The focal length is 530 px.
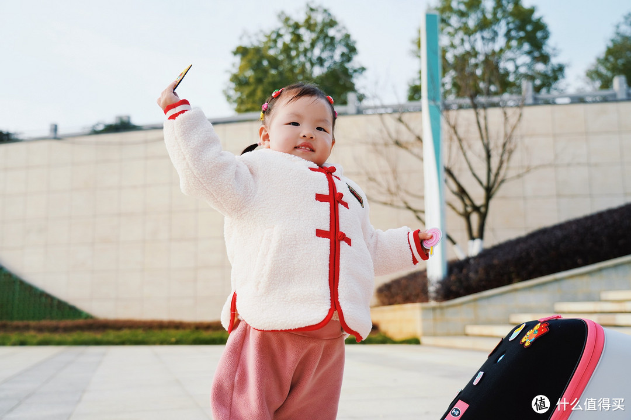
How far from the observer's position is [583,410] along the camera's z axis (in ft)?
4.60

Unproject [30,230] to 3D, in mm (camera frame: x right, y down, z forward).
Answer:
(-6032, 438, 11297)

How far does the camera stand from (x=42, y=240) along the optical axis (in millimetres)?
11211

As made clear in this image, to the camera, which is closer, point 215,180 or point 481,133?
point 215,180

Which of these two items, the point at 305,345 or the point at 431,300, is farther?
the point at 431,300

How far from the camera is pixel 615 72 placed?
18281 millimetres

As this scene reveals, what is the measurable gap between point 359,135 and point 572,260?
5.08 meters

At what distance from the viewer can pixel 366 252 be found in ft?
5.45

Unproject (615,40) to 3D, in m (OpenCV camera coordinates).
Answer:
(10.49, -5.93, 18.69)

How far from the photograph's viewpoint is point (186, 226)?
10.8 m

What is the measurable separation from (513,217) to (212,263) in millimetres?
5776

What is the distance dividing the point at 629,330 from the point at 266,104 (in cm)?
441

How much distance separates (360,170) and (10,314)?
304 inches

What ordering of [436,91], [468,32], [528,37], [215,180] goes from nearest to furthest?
[215,180] → [436,91] → [468,32] → [528,37]

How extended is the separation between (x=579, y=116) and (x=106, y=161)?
374 inches

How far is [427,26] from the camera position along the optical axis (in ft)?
24.7

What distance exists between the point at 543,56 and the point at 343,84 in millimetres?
5957

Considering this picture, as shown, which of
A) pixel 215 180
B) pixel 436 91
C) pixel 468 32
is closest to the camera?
pixel 215 180

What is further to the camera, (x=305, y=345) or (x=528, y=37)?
(x=528, y=37)

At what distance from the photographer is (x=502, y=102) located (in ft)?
29.9

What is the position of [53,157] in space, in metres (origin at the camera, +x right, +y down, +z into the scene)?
(-5.66, -1.13, 11.54)

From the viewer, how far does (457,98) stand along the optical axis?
1176cm

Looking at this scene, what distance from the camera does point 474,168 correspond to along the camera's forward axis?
32.8 feet
